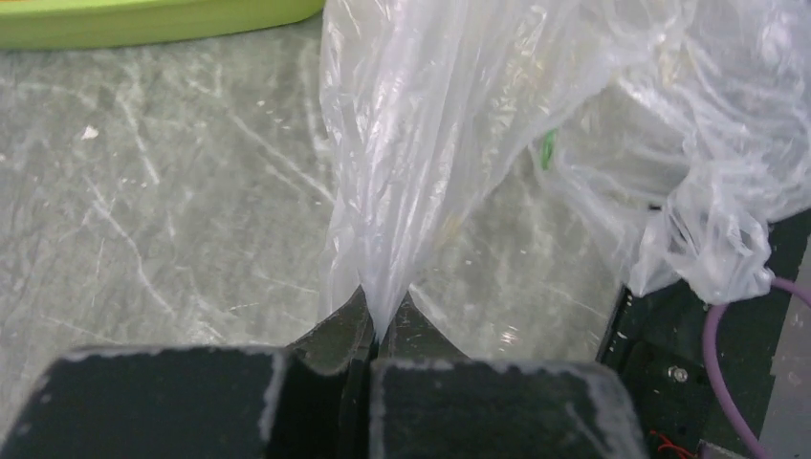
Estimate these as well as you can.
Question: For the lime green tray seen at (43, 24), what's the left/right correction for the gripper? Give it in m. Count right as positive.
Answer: -0.238

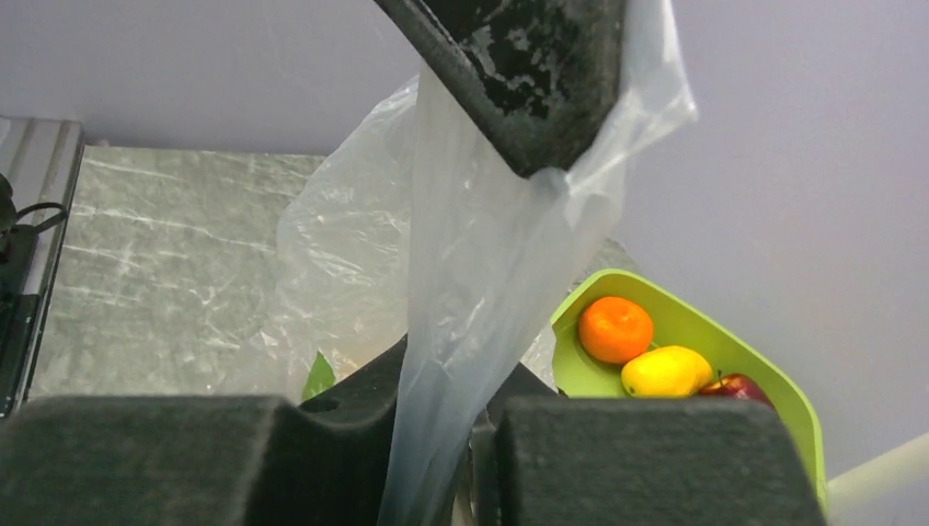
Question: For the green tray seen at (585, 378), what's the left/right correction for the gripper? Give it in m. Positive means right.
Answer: 0.130

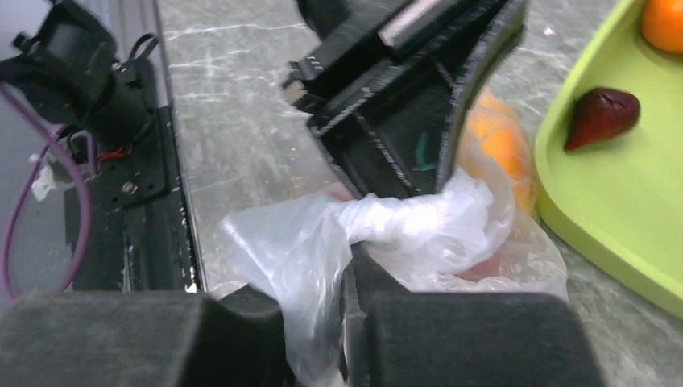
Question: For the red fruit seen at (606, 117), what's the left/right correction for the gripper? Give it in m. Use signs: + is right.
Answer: 0.228

